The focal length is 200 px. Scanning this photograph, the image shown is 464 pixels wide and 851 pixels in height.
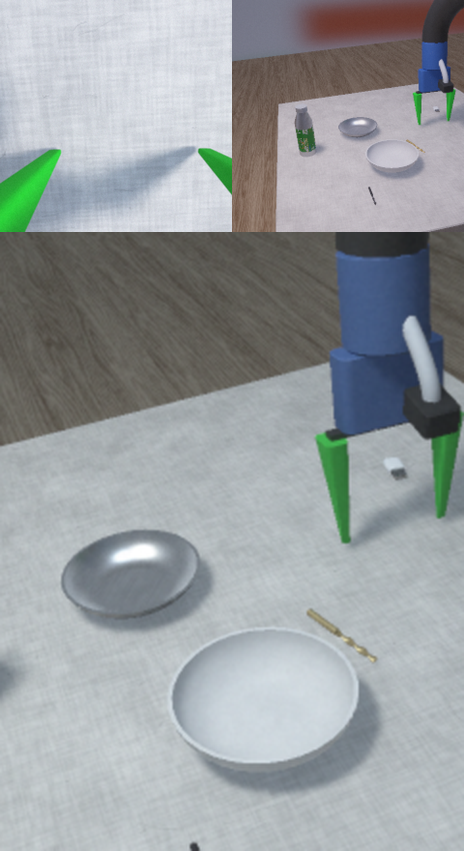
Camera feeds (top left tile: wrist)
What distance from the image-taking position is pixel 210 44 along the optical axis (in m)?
0.12

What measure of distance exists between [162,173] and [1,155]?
10.7 cm

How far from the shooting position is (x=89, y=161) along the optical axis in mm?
131

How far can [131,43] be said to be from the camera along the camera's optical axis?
0.12m

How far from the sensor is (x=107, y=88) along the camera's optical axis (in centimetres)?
12.4

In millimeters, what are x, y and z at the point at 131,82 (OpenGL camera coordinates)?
(9, 21, -124)

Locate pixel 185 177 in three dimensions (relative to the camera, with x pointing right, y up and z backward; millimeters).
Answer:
(46, -40, -134)

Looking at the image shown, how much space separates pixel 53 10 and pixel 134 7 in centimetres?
4.8

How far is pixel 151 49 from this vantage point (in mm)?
122

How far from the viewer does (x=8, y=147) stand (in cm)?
12.8

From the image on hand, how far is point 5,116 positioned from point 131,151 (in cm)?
8.4

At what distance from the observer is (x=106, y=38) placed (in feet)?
0.39

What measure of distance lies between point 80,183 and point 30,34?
0.10 m

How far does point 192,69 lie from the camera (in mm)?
124

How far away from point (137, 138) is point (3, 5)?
0.11 metres

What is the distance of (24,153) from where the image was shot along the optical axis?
12.9 cm

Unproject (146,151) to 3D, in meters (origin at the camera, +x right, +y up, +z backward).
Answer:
(0.020, -0.023, -0.131)
